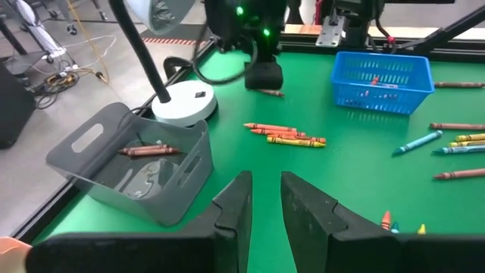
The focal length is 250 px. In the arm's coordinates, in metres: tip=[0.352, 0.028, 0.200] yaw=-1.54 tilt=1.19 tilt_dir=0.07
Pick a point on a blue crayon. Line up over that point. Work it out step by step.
Blue crayon: pixel (435, 135)
Going straight down, the gripper lands: below the picture
Offset right in the picture ≈ 0.260 m
Offset up in the picture ≈ 0.207 m
Picture right, in the arm's axes = (cos(yaw), sin(yaw)) = (cos(-1.54), sin(-1.54)) = (0.031, -1.000)
Picture up, in the arm's axes = (-sin(yaw), cos(yaw)) = (1.000, 0.031)
Move = offset right × picture right + offset up × picture up = 0.260 × (0.031, -1.000) + 0.207 × (1.000, 0.031) = (0.215, -0.254) m
Goal = tip + move = (0.352, 0.028) + (0.215, -0.254) = (0.567, -0.226) m
Distance to move = √(0.215² + (-0.254)²) = 0.333 m
Lined up before the move (within 0.02 m)? 0.333 ≥ 0.02, so no
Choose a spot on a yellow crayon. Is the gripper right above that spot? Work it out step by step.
Yellow crayon: pixel (308, 143)
Going straight down, the gripper lands: below the picture
Offset right in the picture ≈ 0.073 m
Offset up in the picture ≈ 0.215 m
Picture right, in the arm's axes = (cos(yaw), sin(yaw)) = (cos(-1.54), sin(-1.54)) = (0.031, -1.000)
Picture up, in the arm's axes = (-sin(yaw), cos(yaw)) = (1.000, 0.031)
Move = offset right × picture right + offset up × picture up = 0.073 × (0.031, -1.000) + 0.215 × (1.000, 0.031) = (0.217, -0.066) m
Goal = tip + move = (0.352, 0.028) + (0.217, -0.066) = (0.569, -0.038) m
Distance to move = √(0.217² + (-0.066)²) = 0.227 m
Lined up (within 0.02 m)? 0.227 ≥ 0.02, so no
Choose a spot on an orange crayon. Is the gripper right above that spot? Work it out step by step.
Orange crayon: pixel (251, 125)
Going straight down, the gripper lands: below the picture
Offset right in the picture ≈ -0.017 m
Offset up in the picture ≈ 0.271 m
Picture right, in the arm's axes = (cos(yaw), sin(yaw)) = (cos(-1.54), sin(-1.54)) = (0.031, -1.000)
Picture up, in the arm's axes = (-sin(yaw), cos(yaw)) = (1.000, 0.031)
Move = offset right × picture right + offset up × picture up = -0.017 × (0.031, -1.000) + 0.271 × (1.000, 0.031) = (0.270, 0.025) m
Goal = tip + move = (0.352, 0.028) + (0.270, 0.025) = (0.622, 0.053) m
Distance to move = √(0.270² + 0.025²) = 0.271 m
Lined up (within 0.02 m)? 0.271 ≥ 0.02, so no
